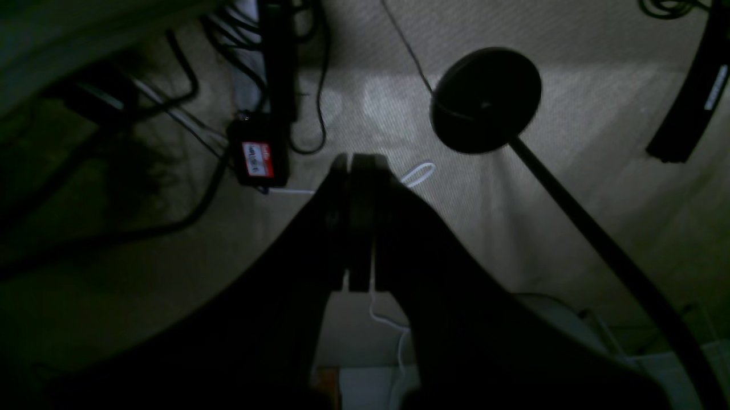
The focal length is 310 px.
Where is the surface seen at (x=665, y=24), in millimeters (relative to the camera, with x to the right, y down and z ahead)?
(448, -271, 458)

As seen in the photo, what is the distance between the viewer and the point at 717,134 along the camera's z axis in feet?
1.87

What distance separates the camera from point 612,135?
56.4cm

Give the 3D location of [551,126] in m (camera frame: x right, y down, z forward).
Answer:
(0.325, -0.139, 0.546)

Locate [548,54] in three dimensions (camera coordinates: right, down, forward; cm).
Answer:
(27.8, -23.0, 47.5)

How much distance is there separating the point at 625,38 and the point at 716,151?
344 mm

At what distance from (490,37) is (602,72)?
20.3 centimetres

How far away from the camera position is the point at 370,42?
447 mm

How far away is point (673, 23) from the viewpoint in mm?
457

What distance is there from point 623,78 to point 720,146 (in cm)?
28.8

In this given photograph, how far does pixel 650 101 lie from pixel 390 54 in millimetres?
457

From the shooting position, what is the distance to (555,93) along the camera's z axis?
511mm

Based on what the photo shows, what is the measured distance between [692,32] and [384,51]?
0.47 m

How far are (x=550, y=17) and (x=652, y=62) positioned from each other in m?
0.20

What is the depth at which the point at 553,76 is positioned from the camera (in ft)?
1.62

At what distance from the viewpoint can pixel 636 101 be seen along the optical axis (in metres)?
0.53

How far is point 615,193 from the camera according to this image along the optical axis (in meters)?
0.64

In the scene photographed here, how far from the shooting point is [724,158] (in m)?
0.60
